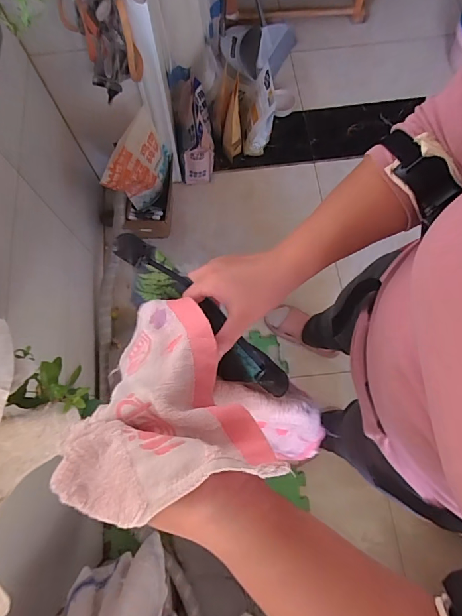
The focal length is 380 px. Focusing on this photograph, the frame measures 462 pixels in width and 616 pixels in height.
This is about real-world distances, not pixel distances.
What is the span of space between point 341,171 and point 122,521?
57.02 inches

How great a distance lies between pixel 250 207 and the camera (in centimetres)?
145.9

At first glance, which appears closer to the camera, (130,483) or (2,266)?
(130,483)

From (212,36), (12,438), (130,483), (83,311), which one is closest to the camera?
(130,483)

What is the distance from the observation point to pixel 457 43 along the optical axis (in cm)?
146.2

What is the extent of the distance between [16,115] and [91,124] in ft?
0.752

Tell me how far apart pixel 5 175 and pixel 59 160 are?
0.601ft

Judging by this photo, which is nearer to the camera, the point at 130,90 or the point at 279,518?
the point at 279,518

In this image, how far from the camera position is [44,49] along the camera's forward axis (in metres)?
0.823

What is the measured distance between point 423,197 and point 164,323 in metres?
0.269

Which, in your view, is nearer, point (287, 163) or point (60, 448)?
point (60, 448)

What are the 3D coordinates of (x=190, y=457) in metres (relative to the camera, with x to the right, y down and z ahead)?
(-0.026, 0.091, 0.243)

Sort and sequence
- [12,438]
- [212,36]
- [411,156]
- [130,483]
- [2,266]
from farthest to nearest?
[212,36], [2,266], [12,438], [411,156], [130,483]

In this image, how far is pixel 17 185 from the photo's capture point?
3.421ft

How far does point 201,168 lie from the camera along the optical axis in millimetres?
1337

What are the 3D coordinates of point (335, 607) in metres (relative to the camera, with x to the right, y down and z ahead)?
(0.058, 0.166, 0.234)

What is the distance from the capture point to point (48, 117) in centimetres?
100.5

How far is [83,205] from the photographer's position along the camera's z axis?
4.103 feet

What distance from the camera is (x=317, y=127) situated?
1.509 metres

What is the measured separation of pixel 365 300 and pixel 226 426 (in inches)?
10.87

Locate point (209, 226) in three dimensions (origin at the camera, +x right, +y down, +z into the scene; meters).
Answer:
(-0.085, -0.319, 1.453)

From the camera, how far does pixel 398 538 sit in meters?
1.183

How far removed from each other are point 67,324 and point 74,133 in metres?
0.595
